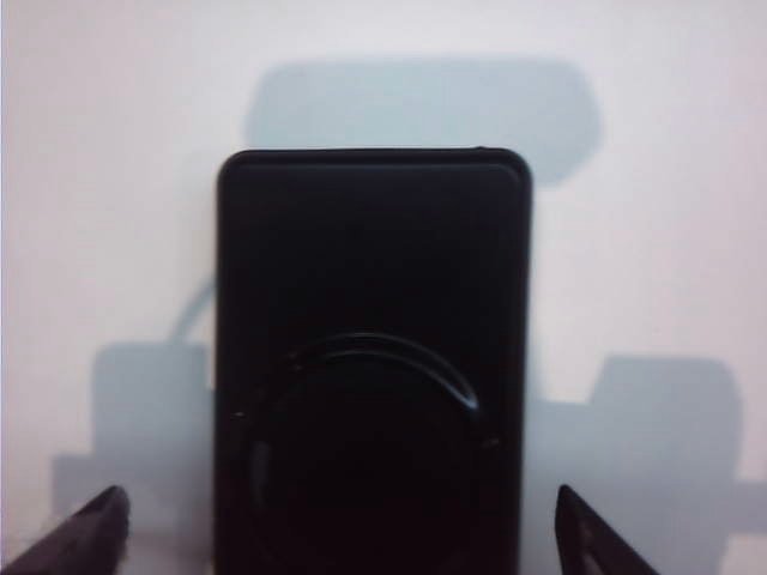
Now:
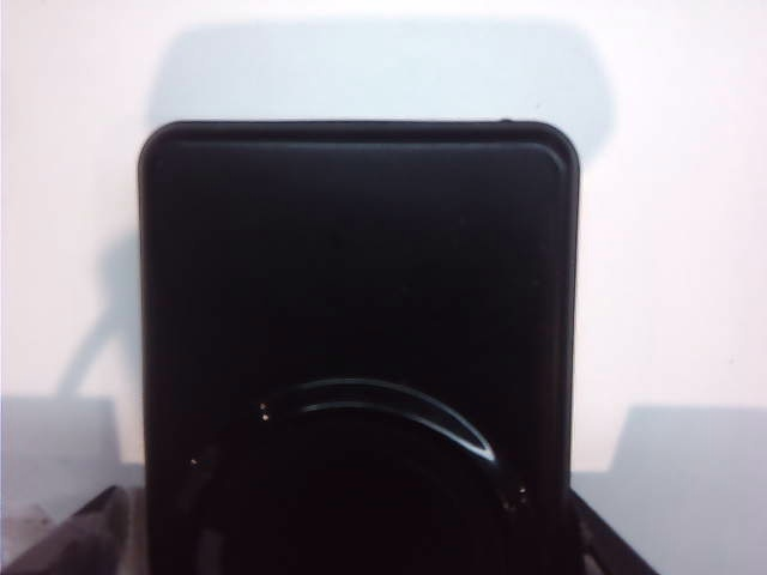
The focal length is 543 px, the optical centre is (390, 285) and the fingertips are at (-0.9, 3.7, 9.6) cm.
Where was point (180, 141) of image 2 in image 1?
[246, 165]
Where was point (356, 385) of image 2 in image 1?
[368, 337]
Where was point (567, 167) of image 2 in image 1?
[521, 181]
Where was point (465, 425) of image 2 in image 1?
[449, 369]
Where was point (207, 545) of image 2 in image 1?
[258, 453]
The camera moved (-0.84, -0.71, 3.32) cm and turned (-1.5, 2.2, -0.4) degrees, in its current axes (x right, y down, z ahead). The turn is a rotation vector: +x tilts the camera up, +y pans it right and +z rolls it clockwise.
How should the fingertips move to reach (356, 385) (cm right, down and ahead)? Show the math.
In image 1: (368, 337)
Lens distortion: small
Corrected for the turn = (368, 337) rotated by (1.5, -2.2, 0.4) degrees = (347, 323)
Shift in y = 323 - 385 = -62 px
Pixels from centre = 323 - 285 = 38 px
Depth = (focal length · move down - pixels from centre · move ahead) / shift = (543 · (-0.71) - 38 · 3.32) / (-62) = (-385.53 - 126.16) / (-62) = -511.69 / (-62) = 8.3 cm
Right of the camera = (x - centre x) · depth / focal length = (356 - 390) · 8.3 / 543 = -0.5 cm
Down from the camera = (y - centre y) · depth / focal length = (385 - 285) · 8.3 / 543 = 1.5 cm
From the fingertips = (right, down, depth) - fingertips = (-0.5, 1.5, 8.3) - (-0.9, 3.7, 9.6) = (0.4, -2.2, -1.3) cm
Between the fingers? no
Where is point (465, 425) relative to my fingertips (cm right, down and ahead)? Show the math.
In image 1: (449, 369)
Lens distortion: small
Corrected for the turn = (449, 369) rotated by (1.5, -2.2, 0.4) degrees = (427, 355)
Shift in y = 355 - 425 = -70 px
Pixels from centre = 355 - 285 = 70 px
Depth = (focal length · move down - pixels from centre · move ahead) / shift = (543 · (-0.71) - 70 · 3.32) / (-70) = (-385.53 - 232.4) / (-70) = -617.93 / (-70) = 8.8 cm
Right of the camera = (x - centre x) · depth / focal length = (465 - 390) · 8.8 / 543 = 1.2 cm
Down from the camera = (y - centre y) · depth / focal length = (425 - 285) · 8.8 / 543 = 2.3 cm
From the fingertips = (right, down, depth) - fingertips = (1.2, 2.3, 8.8) - (-0.9, 3.7, 9.6) = (2.1, -1.4, -0.8) cm
Between the fingers? maybe
